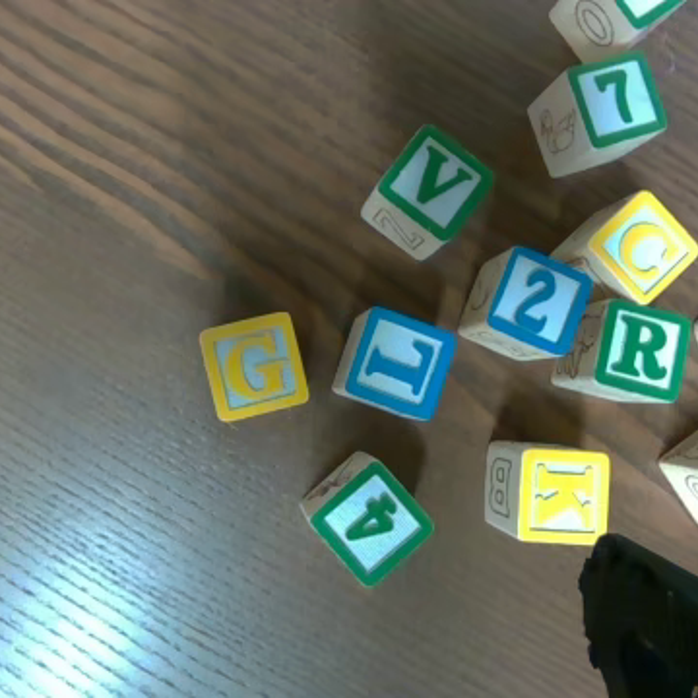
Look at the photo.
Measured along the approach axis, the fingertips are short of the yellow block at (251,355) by 4.3 inches.
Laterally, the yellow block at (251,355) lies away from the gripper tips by 0.3 inches to the left.
